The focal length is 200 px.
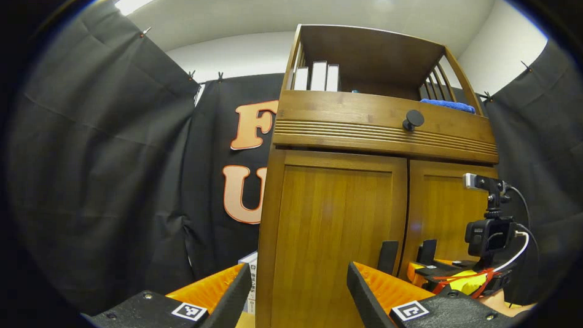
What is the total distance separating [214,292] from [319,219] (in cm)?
26.5

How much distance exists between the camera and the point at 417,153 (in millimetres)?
327

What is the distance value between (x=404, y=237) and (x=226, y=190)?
2.708 feet

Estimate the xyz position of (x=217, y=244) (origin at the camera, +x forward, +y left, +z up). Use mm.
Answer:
(916, 398, -480)

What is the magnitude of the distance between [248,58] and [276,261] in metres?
2.102

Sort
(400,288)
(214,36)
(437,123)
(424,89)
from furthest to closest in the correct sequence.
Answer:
(214,36)
(424,89)
(437,123)
(400,288)

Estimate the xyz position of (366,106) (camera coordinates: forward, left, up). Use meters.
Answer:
(0.377, -0.156, 0.139)

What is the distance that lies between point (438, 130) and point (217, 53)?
7.987 ft

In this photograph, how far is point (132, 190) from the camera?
0.634m

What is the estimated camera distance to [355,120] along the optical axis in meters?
0.369

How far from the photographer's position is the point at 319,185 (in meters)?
0.348

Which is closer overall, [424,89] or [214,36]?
[424,89]

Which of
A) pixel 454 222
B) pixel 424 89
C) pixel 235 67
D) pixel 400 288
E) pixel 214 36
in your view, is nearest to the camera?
pixel 400 288

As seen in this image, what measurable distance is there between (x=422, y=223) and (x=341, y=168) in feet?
0.669

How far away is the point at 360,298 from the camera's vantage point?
0.313ft

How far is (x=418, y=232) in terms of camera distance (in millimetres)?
297

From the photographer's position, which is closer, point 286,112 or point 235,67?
point 286,112

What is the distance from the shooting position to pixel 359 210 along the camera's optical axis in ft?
1.078

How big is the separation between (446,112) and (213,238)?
44.89 inches

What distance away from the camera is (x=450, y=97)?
0.477 m

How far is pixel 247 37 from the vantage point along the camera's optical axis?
1.893m

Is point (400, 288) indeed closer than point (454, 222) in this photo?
Yes

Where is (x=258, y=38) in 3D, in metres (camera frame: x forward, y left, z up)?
(1.845, 0.400, 1.673)
